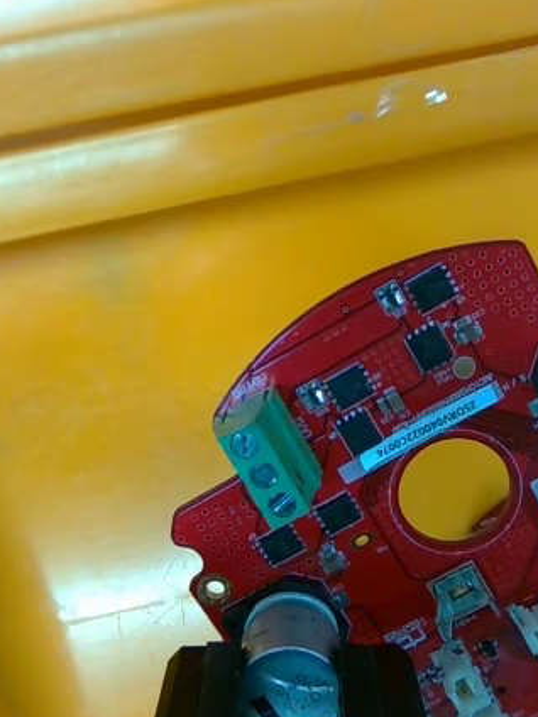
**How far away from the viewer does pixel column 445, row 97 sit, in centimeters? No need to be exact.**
around 12 cm

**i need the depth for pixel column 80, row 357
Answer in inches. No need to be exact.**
around 8 in

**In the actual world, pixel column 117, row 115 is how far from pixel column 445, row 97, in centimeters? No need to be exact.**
around 6 cm

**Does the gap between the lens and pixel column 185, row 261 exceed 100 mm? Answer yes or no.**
yes

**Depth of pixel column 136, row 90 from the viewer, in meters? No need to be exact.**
around 0.11 m

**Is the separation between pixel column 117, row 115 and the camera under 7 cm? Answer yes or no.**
no

